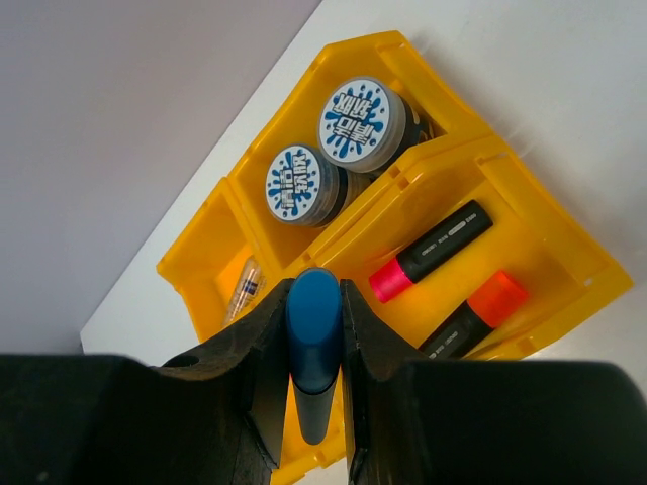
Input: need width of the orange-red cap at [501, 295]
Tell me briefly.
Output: Approximately 3.3 cm.
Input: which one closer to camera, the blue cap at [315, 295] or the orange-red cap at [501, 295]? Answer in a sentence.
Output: The closer one is the blue cap.
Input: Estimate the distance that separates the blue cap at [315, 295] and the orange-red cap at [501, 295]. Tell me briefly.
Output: Just about 18.8 cm.
